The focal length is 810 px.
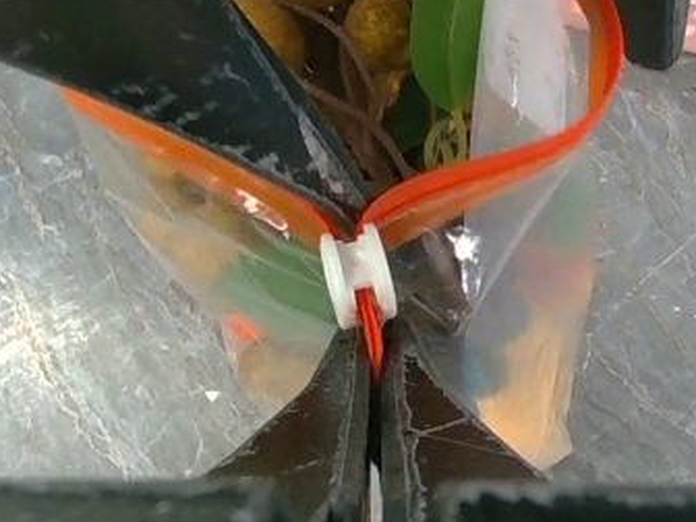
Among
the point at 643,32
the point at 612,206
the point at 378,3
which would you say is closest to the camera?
the point at 643,32

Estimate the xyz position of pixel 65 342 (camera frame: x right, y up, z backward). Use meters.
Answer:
(-0.117, -0.034, -0.341)

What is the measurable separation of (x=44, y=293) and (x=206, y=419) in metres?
0.087

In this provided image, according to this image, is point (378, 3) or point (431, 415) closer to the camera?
point (431, 415)

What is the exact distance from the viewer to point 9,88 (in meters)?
0.371

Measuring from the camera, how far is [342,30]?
0.205 m

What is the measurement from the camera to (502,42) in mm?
158

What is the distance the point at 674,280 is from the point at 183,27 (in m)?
0.349

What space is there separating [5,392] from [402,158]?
22.6cm

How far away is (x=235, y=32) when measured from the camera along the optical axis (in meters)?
0.092

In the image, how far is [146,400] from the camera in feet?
1.111

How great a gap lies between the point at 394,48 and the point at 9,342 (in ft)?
0.728

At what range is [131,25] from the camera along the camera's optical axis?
0.256 ft

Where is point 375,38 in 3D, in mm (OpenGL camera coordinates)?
(7, 56, -201)

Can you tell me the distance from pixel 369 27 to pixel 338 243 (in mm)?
91

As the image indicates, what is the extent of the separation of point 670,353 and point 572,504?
369 mm

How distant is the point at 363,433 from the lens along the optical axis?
0.093 m

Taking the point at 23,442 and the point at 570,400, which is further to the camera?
the point at 570,400

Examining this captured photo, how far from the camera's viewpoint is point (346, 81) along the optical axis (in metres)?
0.202

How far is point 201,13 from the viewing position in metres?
0.084

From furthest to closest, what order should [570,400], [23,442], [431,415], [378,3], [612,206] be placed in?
[612,206], [570,400], [23,442], [378,3], [431,415]

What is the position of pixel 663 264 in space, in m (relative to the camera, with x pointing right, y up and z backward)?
(0.154, -0.001, -0.386)

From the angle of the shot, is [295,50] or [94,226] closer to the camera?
[295,50]
